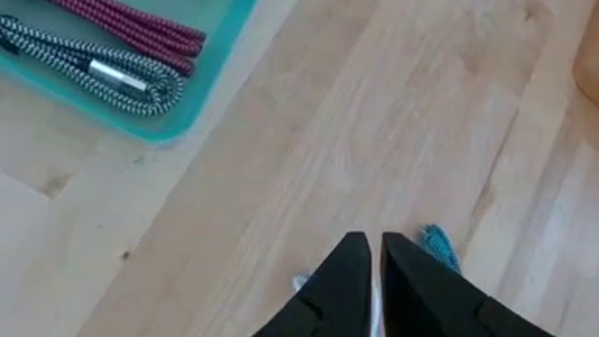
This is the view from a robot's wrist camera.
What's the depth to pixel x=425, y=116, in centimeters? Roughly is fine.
The camera is 36 centimeters from pixel x=425, y=116.
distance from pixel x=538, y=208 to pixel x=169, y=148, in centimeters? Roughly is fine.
Close to 29 centimeters.
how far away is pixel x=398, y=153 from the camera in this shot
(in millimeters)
Estimated at 345 millimeters.
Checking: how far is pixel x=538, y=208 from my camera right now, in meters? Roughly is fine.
I'd say 0.39 meters.
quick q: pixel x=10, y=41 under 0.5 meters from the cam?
Yes
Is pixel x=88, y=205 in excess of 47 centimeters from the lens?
No
